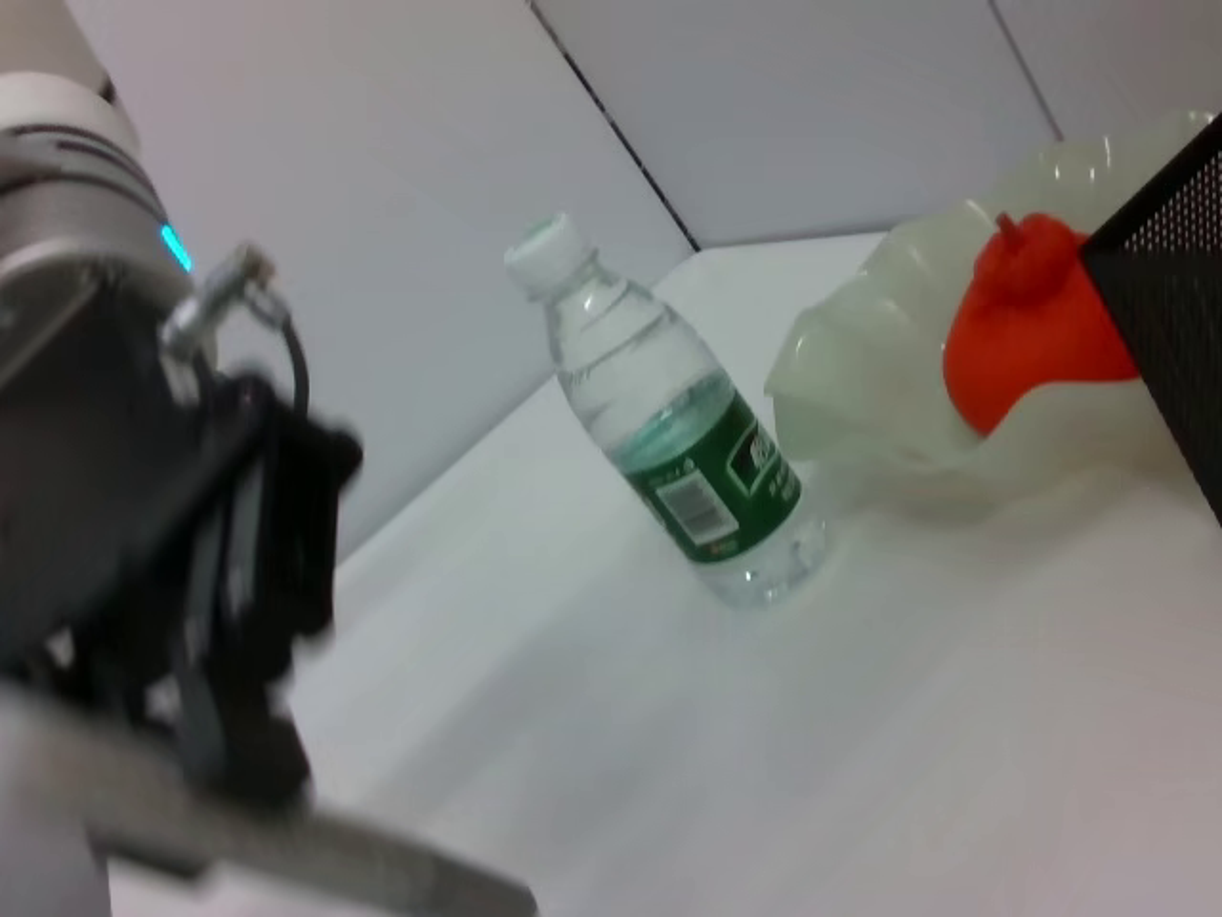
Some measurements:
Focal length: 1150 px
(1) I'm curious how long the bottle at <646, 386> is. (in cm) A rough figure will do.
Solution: 18cm or so.
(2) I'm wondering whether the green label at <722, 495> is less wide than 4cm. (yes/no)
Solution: no
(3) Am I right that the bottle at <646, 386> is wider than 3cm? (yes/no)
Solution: yes
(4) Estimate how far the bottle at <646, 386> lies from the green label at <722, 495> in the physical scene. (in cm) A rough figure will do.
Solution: Around 5cm, point to point.
